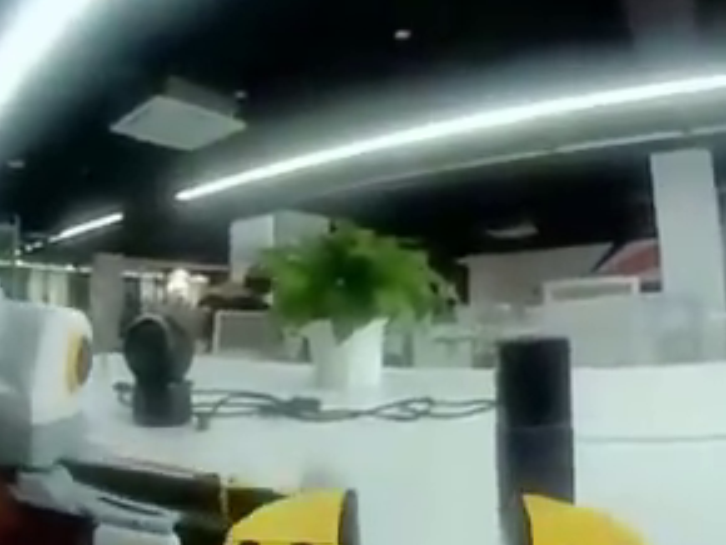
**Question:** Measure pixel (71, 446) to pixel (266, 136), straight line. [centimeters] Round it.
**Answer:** About 429 cm, straight-line.

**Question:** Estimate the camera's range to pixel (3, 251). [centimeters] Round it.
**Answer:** Looks like 455 cm.

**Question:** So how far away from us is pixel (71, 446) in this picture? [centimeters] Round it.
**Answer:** The camera is 20 cm from pixel (71, 446).

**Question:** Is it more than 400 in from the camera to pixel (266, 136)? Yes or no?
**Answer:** No

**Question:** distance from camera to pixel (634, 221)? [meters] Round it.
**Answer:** About 4.60 m from the camera.

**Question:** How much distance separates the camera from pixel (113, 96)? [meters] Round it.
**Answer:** Approximately 3.47 m.

